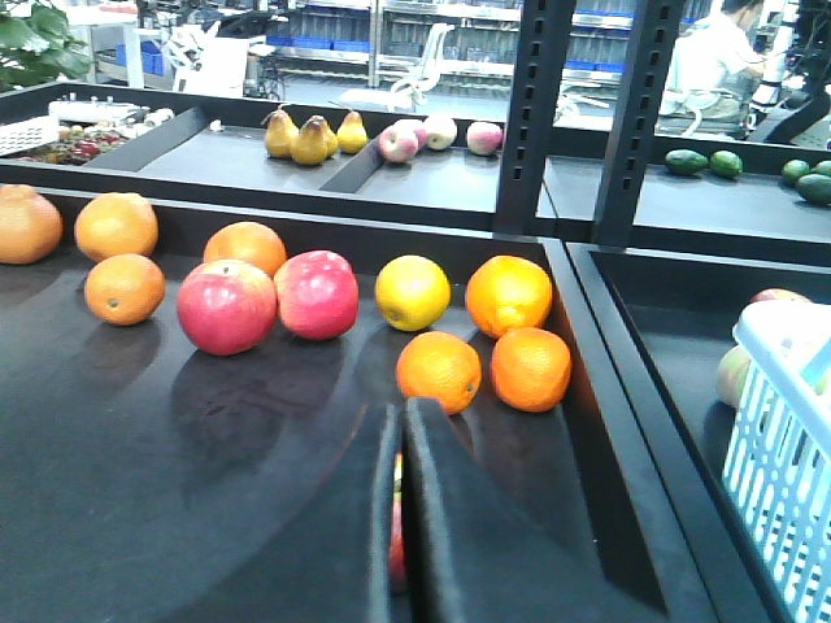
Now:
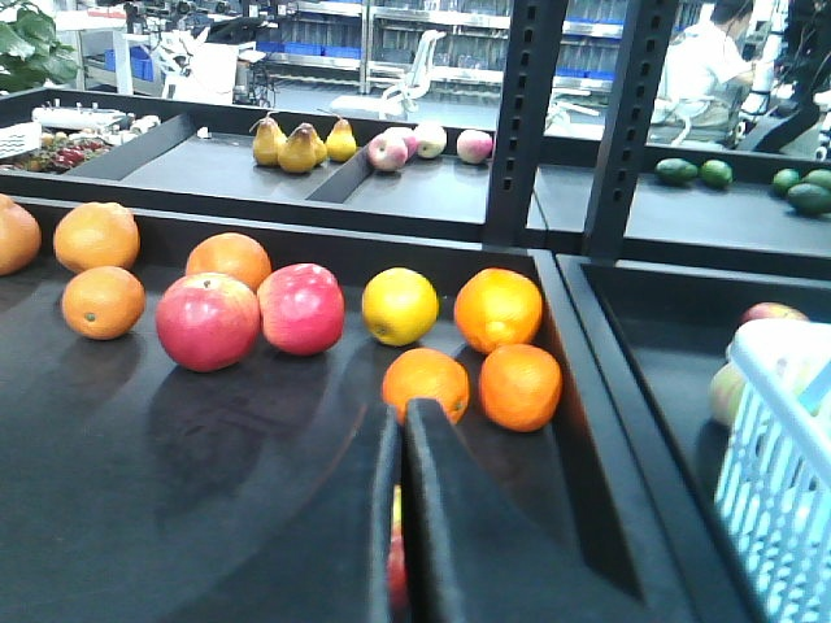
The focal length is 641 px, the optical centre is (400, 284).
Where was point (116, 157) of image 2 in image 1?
[132, 149]
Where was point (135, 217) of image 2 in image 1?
[153, 207]
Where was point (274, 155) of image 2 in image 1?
[286, 147]
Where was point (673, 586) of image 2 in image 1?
[679, 552]
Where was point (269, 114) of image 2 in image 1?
[281, 107]
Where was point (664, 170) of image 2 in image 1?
[673, 161]
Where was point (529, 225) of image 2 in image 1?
[539, 213]
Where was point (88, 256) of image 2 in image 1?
[109, 244]
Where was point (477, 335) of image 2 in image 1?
[488, 320]
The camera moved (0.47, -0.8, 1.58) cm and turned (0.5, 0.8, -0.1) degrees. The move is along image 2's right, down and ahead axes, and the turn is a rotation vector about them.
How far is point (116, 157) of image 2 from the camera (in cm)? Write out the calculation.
In image 1: (132, 149)
Lens distortion: small
Corrected for the turn = (132, 149) rotated by (-0.5, -0.8, 0.1) degrees = (122, 154)
Parallax in x = 122 - 116 = 6 px, too small to triangulate
Depth by eye ≈ 121.5 cm
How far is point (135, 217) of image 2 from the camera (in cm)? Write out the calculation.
In image 1: (153, 207)
Lens distortion: small
Corrected for the turn = (153, 207) rotated by (-0.5, -0.8, 0.1) degrees = (143, 212)
Parallax in x = 143 - 135 = 8 px, too small to triangulate
Depth by eye ≈ 83.5 cm
